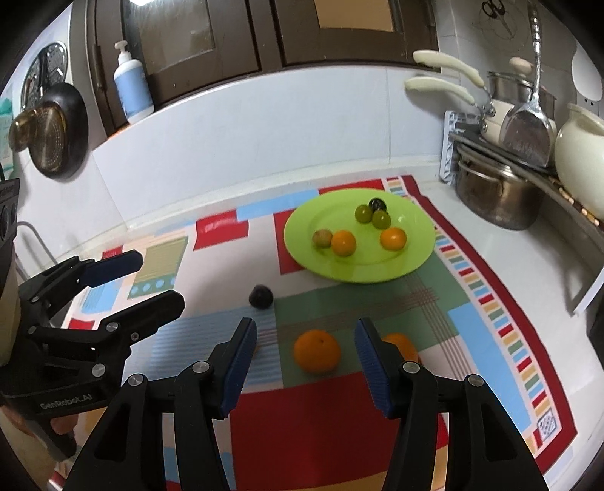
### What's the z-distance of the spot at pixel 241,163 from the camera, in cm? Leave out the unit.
38.8

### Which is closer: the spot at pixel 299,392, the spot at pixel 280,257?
spot at pixel 299,392

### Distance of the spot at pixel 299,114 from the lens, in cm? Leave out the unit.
34.5

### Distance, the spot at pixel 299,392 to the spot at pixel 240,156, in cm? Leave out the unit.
37.8

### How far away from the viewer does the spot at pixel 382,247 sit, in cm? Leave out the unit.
30.8

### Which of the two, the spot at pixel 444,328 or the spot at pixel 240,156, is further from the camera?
spot at pixel 240,156

